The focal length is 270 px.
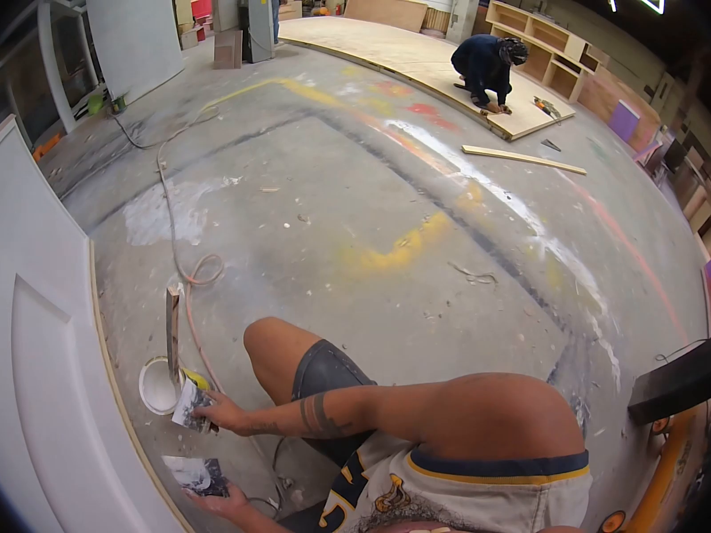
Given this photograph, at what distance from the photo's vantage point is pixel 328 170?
50.10 inches

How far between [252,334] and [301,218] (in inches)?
24.72

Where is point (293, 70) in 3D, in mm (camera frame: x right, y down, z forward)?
(-583, -1862, 2060)

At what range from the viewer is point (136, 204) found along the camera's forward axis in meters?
1.115

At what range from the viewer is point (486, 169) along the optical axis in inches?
55.59

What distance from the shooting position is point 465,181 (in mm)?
1314

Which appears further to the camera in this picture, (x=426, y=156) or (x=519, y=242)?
(x=426, y=156)

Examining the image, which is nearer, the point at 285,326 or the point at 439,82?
the point at 285,326

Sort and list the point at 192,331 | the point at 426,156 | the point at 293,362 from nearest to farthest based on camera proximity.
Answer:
1. the point at 293,362
2. the point at 192,331
3. the point at 426,156

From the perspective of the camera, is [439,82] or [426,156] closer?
[426,156]

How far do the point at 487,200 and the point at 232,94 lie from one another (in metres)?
2.108

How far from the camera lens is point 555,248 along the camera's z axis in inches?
44.59

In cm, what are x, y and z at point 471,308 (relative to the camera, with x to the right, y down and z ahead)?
(42.8, 15.7, 93.6)

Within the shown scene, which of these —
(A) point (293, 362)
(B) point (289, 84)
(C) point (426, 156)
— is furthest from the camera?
(B) point (289, 84)

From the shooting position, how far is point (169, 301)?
45.8 centimetres

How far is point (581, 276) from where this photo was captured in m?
1.048

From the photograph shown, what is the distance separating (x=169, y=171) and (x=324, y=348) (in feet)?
4.679

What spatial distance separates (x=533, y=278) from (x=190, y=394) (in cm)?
129.4

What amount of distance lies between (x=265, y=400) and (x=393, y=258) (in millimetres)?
673

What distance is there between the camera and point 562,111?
2196 mm

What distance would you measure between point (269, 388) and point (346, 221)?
75.3cm

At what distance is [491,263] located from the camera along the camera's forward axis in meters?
1.049

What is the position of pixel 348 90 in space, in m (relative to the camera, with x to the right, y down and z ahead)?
(-0.052, -1.375, 1.815)
